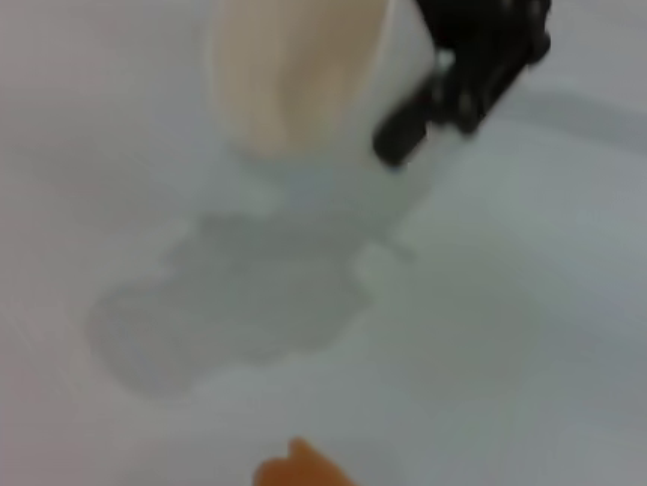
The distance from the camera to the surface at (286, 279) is 0.441m.
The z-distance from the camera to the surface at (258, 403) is 0.376m.
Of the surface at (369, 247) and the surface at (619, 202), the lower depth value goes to the surface at (369, 247).
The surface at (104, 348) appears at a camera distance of 0.387m.
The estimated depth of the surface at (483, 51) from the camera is 0.369m.
